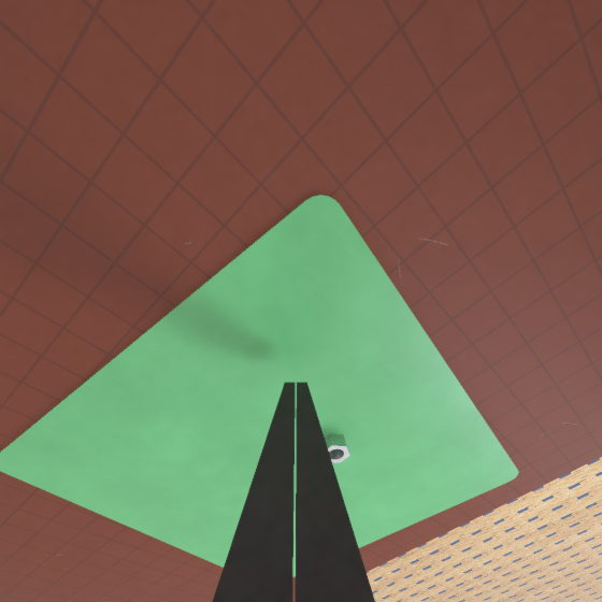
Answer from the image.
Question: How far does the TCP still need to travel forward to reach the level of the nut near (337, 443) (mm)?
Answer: 9 millimeters

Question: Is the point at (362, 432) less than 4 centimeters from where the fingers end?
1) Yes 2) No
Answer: 2

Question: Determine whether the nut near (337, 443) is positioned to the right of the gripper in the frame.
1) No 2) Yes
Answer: 2

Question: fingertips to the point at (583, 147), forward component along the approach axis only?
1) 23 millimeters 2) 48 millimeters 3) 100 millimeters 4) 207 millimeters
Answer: 1

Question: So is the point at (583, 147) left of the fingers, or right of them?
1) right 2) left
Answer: 1

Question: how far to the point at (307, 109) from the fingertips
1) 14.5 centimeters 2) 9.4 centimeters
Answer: 1

